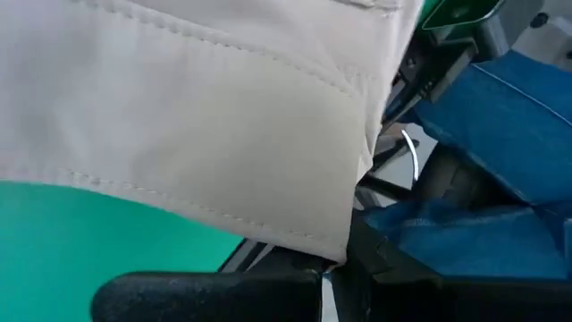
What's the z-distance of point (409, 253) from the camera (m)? 0.422 meters
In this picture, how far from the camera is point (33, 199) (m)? 0.131 meters
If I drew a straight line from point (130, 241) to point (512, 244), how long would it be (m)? 0.522 meters
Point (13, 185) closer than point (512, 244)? yes
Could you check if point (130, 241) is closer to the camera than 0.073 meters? no
